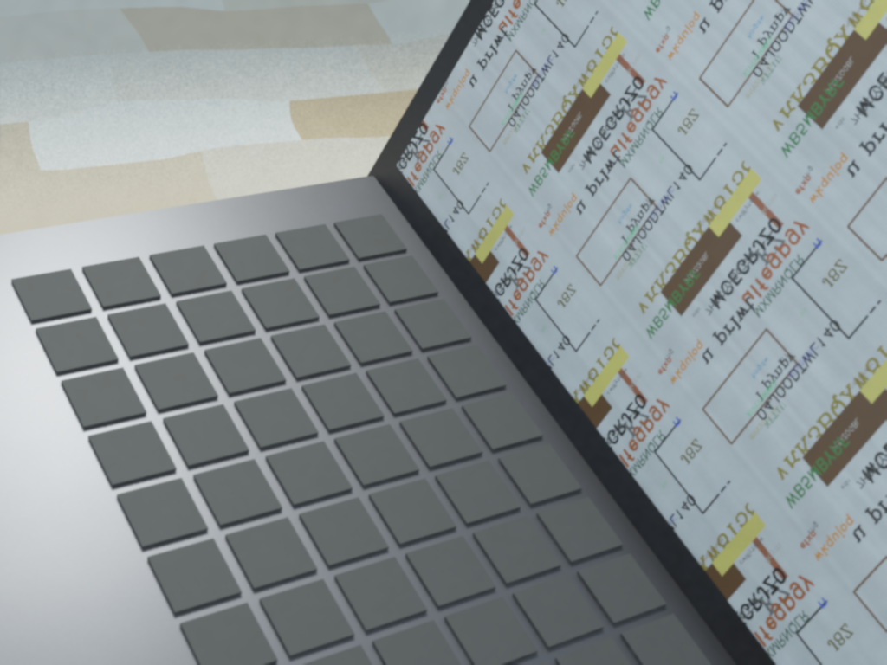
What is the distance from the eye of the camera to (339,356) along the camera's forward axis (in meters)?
0.39

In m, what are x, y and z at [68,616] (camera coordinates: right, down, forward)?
(-0.080, 0.061, 0.319)

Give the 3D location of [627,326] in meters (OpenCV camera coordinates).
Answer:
(0.047, -0.001, 0.380)

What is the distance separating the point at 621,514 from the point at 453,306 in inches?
3.17

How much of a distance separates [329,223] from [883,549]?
0.614 ft

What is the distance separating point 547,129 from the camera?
40.3 cm

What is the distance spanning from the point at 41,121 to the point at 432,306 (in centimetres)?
13.9

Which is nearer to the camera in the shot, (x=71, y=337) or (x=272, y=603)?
(x=272, y=603)

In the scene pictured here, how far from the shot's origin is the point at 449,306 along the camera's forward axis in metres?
0.42

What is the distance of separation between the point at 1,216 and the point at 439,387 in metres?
0.14

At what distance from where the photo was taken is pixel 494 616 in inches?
13.54

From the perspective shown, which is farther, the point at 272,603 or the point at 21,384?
the point at 21,384

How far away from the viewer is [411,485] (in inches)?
14.45

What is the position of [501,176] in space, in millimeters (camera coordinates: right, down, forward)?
(16, -44, 415)

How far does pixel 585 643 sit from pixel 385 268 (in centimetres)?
13.0

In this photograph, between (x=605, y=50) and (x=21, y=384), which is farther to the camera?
(x=605, y=50)

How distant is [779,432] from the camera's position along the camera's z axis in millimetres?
345

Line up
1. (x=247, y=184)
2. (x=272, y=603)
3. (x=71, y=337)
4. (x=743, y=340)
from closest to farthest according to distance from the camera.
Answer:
(x=272, y=603)
(x=743, y=340)
(x=71, y=337)
(x=247, y=184)

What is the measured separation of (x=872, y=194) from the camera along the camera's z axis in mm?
330

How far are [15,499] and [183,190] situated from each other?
0.454 ft

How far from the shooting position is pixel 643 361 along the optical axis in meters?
0.38

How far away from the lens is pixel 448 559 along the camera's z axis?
1.157 feet

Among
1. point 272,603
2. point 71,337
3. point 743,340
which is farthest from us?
point 71,337
